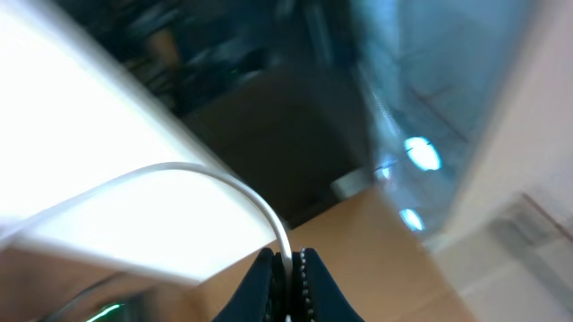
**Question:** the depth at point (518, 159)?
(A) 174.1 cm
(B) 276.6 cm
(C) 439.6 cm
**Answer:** (A)

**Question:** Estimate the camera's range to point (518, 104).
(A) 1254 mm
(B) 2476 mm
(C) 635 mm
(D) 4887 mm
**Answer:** (A)

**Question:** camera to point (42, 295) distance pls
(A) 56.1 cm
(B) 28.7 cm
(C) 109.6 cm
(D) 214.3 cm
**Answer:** (A)

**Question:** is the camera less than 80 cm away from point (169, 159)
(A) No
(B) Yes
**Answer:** (B)

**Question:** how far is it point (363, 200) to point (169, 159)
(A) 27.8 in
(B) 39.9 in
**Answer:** (A)

